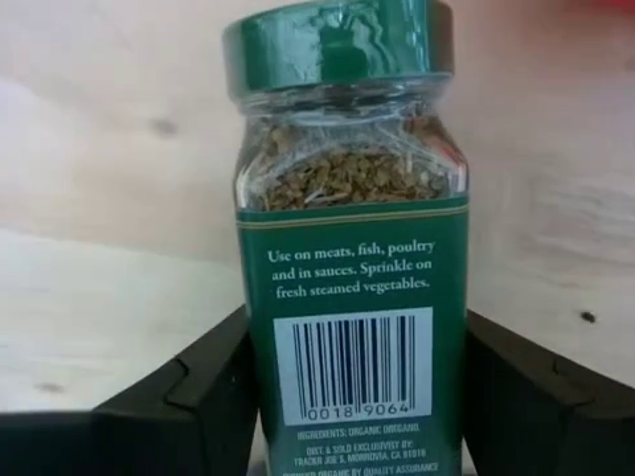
Let me know the depth of the surface at x=94, y=32. Reply in plain English. -> Measured from the camera, the surface at x=94, y=32 is 0.116 metres away.
Determine whether the surface at x=110, y=70 is located at a distance greater than 0.063 metres from the camera. True or false? -> True.
For my depth test, please say which of the surface at x=136, y=144 and the surface at x=263, y=187 is the farther object. Reply in plain English. -> Depth comparison of the surface at x=136, y=144 and the surface at x=263, y=187: the farther is the surface at x=136, y=144.
Distance of the surface at x=270, y=126 from the lens? Reply in plain English. -> The distance from the camera to the surface at x=270, y=126 comes out to 0.075 metres.
Find the distance between the surface at x=433, y=173 and the camera. Reply in plain English. -> The camera sees the surface at x=433, y=173 at a depth of 0.073 metres.
What distance separates the surface at x=377, y=454 from the camera? Reply in plain English. -> The photo places the surface at x=377, y=454 at a depth of 0.082 metres.
What's the length of the vector from the surface at x=433, y=173 to the surface at x=94, y=32? Reply in plain English. -> The straight-line distance between the surface at x=433, y=173 and the surface at x=94, y=32 is 0.102 metres.
